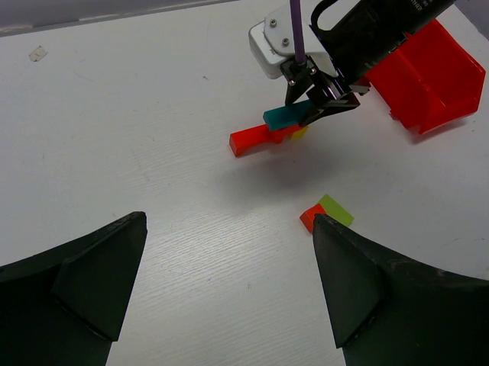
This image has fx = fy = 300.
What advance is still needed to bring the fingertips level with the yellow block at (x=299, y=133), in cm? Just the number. 26.4
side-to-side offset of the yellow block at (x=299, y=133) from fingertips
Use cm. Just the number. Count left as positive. -9.5
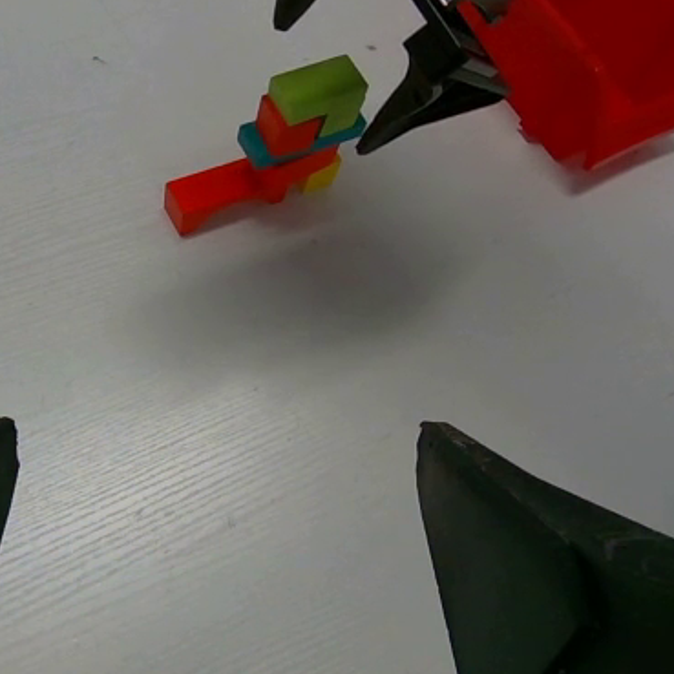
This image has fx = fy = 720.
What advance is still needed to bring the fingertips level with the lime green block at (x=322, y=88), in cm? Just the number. 27.3
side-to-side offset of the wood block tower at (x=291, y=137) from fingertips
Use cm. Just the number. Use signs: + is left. -3.3
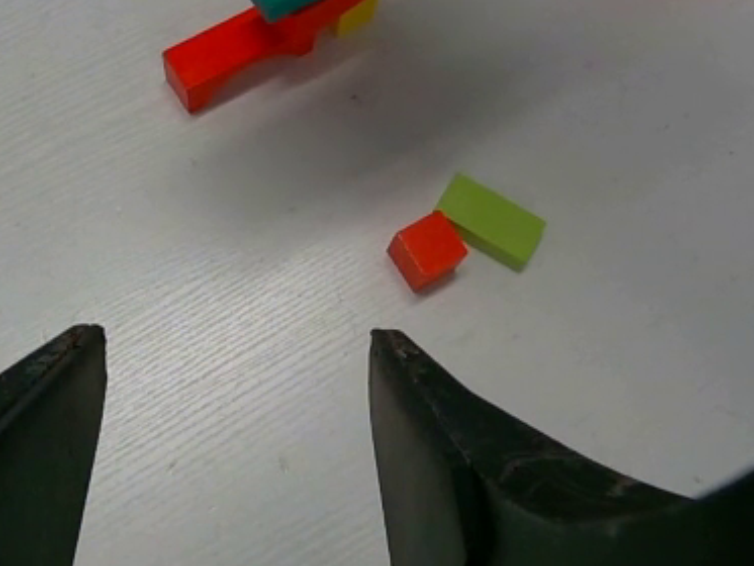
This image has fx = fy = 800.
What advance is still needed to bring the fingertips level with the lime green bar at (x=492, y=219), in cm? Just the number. 17.4
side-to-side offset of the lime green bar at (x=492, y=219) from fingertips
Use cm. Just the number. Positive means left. -11.4
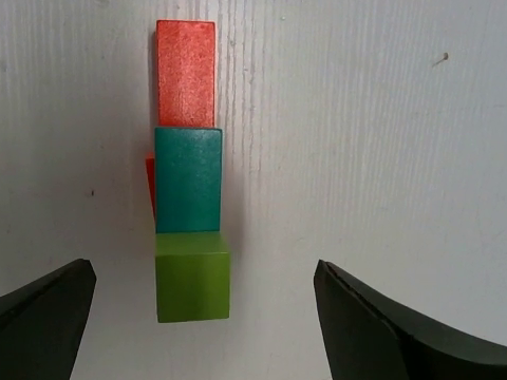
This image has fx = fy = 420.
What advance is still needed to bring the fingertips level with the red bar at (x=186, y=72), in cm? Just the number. 8.3
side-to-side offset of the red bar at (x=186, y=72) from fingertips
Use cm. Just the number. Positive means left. 0.9
